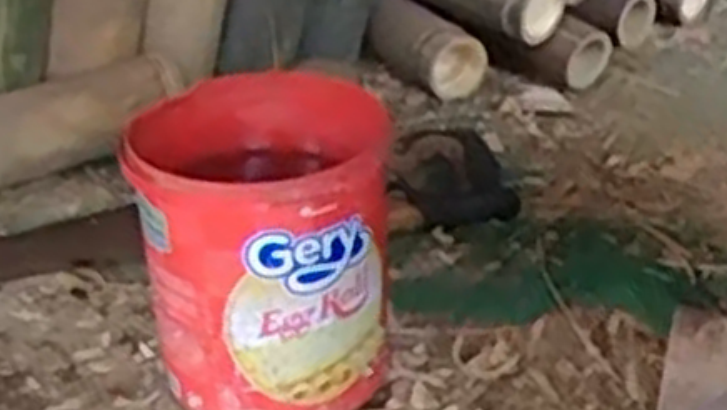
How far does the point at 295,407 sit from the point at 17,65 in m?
0.400

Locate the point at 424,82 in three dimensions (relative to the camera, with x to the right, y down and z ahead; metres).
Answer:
(0.054, -0.109, 1.074)

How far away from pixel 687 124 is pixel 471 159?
241mm

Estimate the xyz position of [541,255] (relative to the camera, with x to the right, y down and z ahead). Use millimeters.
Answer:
(118, 34, 806)

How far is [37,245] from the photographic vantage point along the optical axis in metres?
0.791

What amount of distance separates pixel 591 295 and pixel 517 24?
352 mm

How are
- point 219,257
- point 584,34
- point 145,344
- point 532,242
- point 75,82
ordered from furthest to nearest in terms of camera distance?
point 584,34 > point 75,82 > point 532,242 > point 145,344 > point 219,257

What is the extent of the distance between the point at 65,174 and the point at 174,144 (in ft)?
0.756

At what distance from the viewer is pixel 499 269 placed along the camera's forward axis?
2.614 ft

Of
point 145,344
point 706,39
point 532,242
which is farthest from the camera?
point 706,39

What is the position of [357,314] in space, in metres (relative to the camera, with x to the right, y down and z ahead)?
(-0.003, 0.059, 0.655)

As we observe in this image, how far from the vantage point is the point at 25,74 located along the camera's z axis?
928 millimetres

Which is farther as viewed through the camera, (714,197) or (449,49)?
(449,49)

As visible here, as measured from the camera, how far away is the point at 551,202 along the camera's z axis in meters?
0.907

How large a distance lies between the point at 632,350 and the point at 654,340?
17mm

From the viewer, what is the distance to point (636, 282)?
0.784m

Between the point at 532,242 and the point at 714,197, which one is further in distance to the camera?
the point at 714,197

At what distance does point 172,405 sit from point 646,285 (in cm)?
31.0

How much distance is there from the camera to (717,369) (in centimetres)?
63.3

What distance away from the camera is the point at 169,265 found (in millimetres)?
638

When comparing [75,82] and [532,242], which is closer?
[532,242]

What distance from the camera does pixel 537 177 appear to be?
94.0 centimetres

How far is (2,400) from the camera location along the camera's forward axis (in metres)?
0.686
